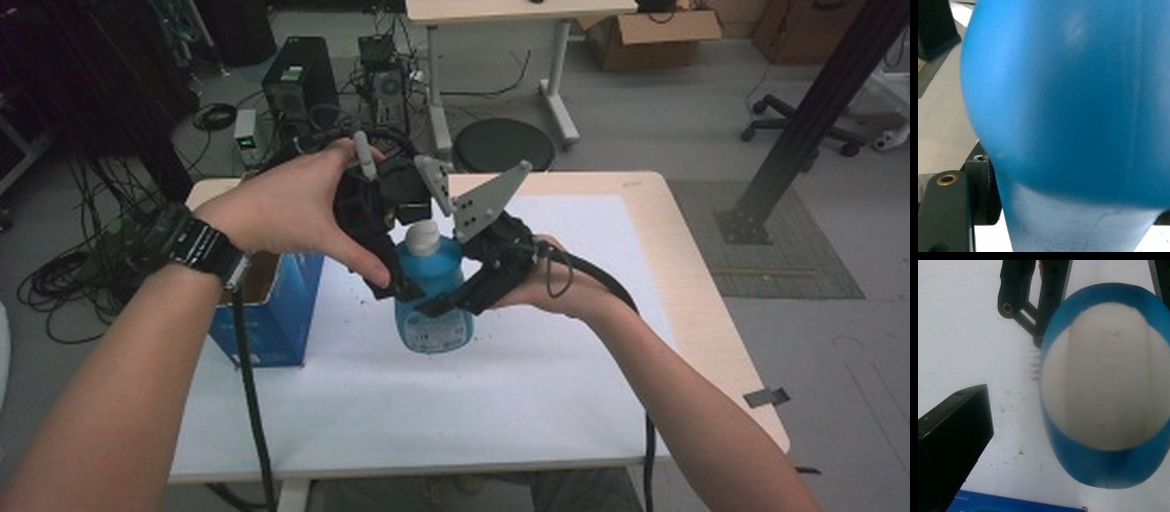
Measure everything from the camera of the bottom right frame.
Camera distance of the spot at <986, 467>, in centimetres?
39.9
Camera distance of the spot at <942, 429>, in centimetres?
8.5
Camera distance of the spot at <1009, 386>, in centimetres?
38.8
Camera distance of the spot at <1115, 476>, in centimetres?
8.4
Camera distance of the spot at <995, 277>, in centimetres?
39.6
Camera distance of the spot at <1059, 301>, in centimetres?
9.0
